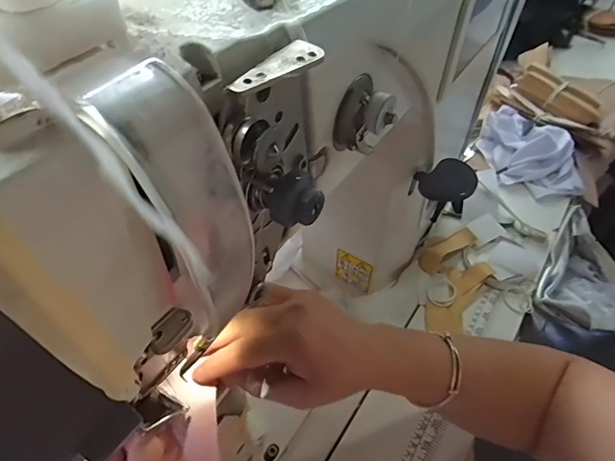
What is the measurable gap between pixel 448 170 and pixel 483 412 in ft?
0.722

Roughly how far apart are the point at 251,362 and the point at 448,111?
0.526 meters

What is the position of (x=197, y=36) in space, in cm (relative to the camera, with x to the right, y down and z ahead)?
(-3.6, -6.3, 14.2)

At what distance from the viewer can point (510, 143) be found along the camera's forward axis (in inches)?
27.76

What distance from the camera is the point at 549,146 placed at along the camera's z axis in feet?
2.162

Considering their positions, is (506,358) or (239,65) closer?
(239,65)

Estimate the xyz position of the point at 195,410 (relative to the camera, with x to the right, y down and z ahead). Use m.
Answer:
(-0.076, 0.122, 0.293)

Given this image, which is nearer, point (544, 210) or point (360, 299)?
point (360, 299)

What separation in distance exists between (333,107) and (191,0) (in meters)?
0.078

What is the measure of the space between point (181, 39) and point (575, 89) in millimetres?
803

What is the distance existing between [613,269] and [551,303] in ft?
0.536

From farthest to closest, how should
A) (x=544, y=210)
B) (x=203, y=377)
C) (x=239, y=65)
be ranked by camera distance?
(x=544, y=210)
(x=203, y=377)
(x=239, y=65)

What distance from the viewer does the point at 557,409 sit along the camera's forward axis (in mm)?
361

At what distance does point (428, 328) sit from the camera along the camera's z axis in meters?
0.524

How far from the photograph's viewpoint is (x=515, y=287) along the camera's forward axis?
537mm

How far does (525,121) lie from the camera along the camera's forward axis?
72.5cm

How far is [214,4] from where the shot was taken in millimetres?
159

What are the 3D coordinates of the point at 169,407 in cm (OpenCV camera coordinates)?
(-8.8, 11.2, 27.3)

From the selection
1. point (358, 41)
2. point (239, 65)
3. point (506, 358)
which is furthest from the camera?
point (506, 358)

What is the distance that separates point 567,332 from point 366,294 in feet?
0.839

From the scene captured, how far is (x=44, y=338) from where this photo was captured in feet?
0.413

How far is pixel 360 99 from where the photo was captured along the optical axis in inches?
8.28

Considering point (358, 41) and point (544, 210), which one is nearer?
point (358, 41)
